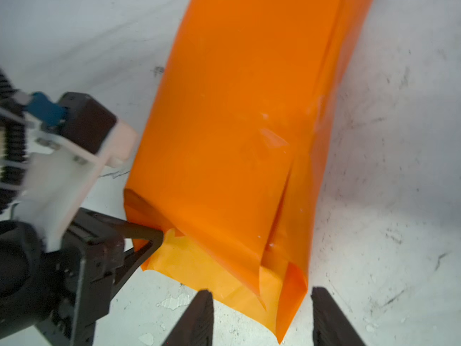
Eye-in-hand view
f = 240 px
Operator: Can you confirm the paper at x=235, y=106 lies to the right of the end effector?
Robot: No
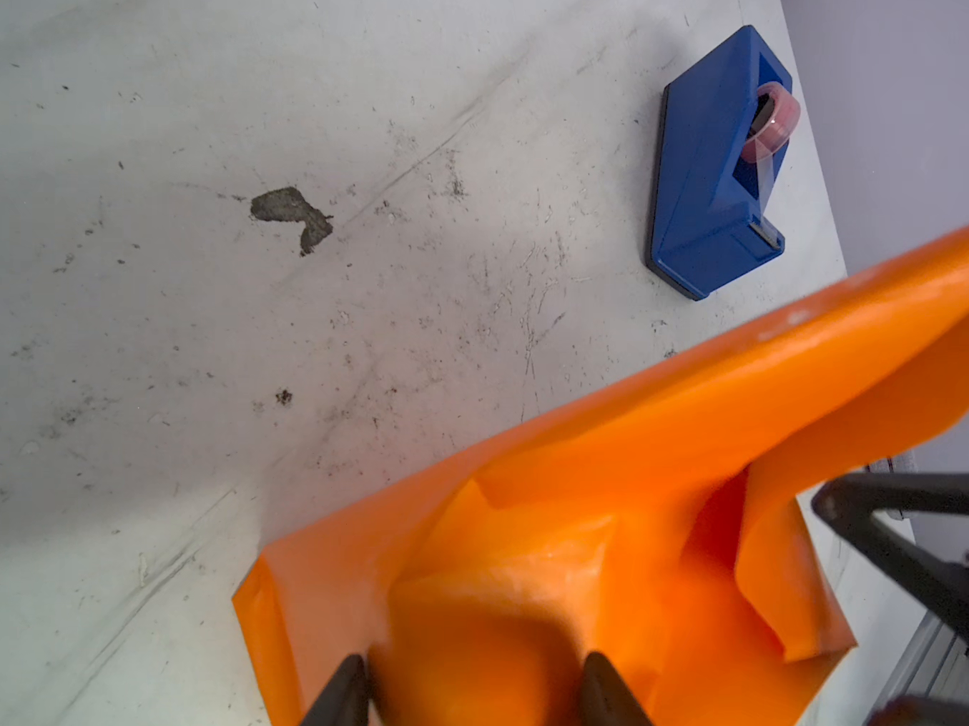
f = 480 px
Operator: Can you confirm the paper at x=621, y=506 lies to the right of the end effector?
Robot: Yes
